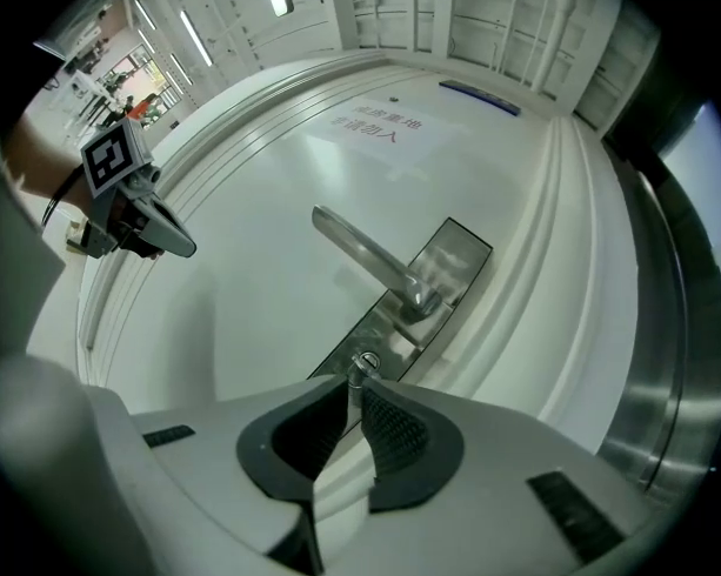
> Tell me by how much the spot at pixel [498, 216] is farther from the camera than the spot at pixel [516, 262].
About 1.9 inches
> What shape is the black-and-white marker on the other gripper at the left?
It's a square.
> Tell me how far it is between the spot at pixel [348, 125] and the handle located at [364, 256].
About 14.6 inches
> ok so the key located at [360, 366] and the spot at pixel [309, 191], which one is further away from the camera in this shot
The spot at pixel [309, 191]
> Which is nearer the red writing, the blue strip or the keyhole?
The blue strip is nearer the red writing.
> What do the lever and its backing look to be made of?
They look like shiny metal, probably stainless steel.
